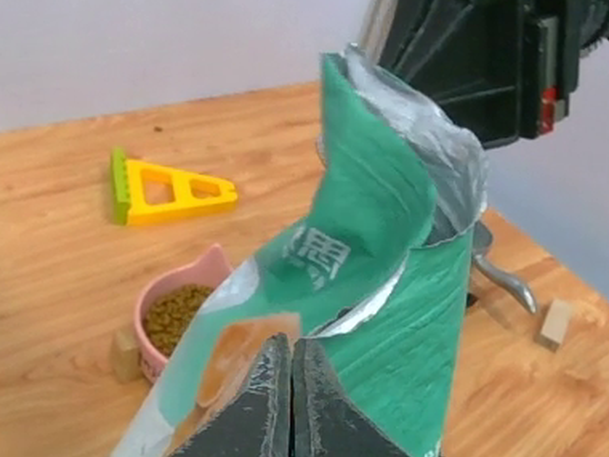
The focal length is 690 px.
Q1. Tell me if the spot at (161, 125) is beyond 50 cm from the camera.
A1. yes

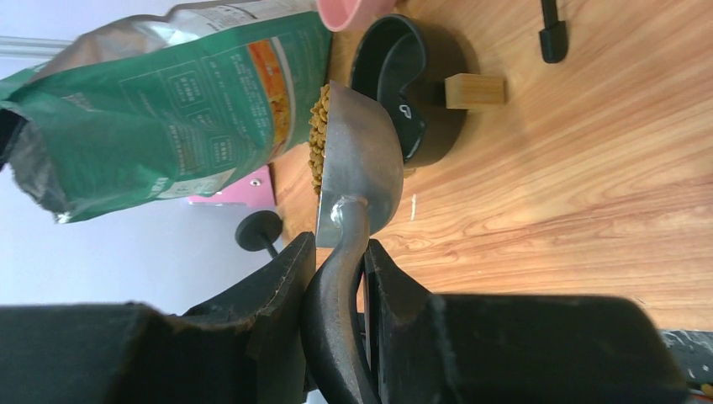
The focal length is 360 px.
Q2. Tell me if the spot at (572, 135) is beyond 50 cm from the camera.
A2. no

